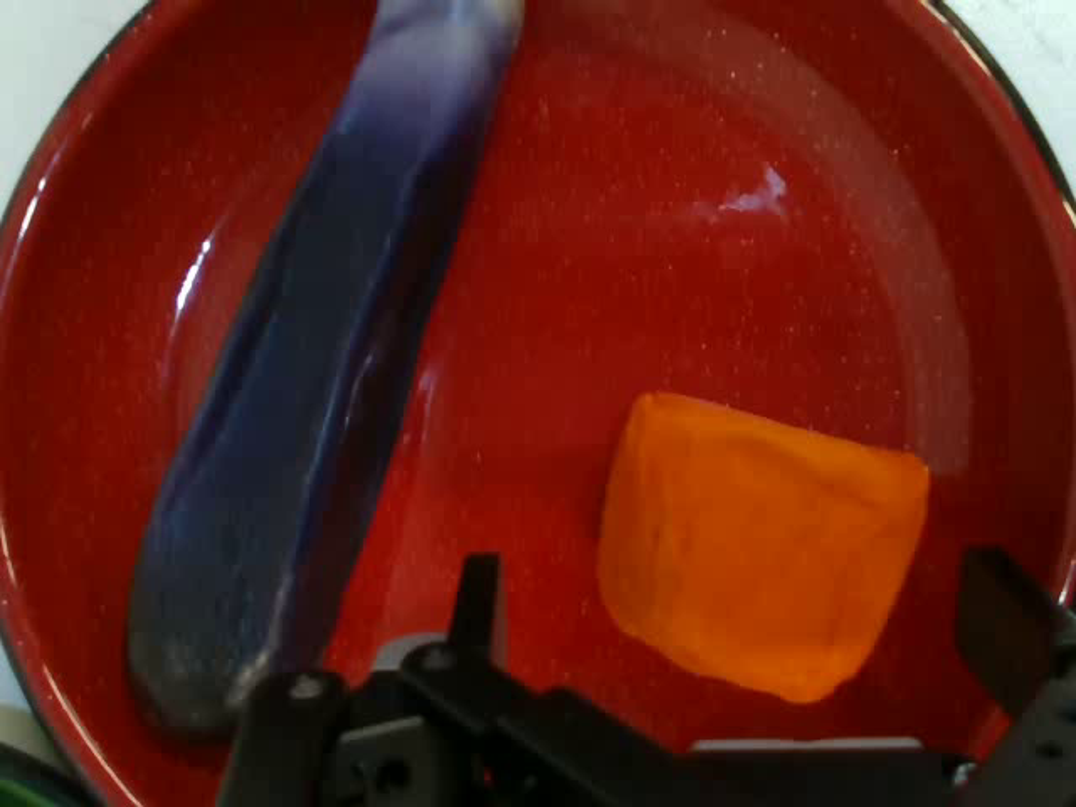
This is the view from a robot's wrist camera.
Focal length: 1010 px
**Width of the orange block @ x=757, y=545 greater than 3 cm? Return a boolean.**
true

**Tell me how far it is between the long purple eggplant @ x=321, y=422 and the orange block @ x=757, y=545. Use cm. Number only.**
9.6

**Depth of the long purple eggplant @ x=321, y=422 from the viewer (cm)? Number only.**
21.9

